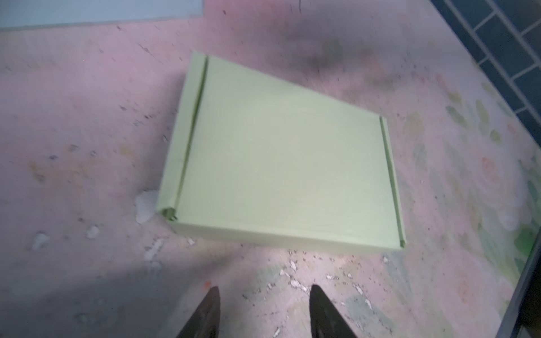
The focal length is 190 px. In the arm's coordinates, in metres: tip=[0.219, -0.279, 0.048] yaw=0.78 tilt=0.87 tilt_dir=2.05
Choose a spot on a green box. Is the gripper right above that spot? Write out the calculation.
Green box: at (281, 158)
Going straight down, the gripper lands at: (242, 285)
Gap right in the picture ≈ 0.012 m
Gap up in the picture ≈ 0.070 m
Picture right, in the arm's axes = (cos(yaw), sin(yaw)) = (cos(0.78), sin(0.78)) = (0.711, 0.703)
Picture up, in the arm's axes = (-sin(yaw), cos(yaw)) = (-0.703, 0.711)
Move = gap right × picture right + gap up × picture up = 0.012 × (0.711, 0.703) + 0.070 × (-0.703, 0.711) = (-0.041, 0.058) m
Goal = tip + move = (0.219, -0.279) + (-0.041, 0.058) = (0.178, -0.221) m
Length of the move = √((-0.041)² + 0.058²) = 0.071 m
Lined up (within 0.02 m)? 0.071 ≥ 0.02, so no
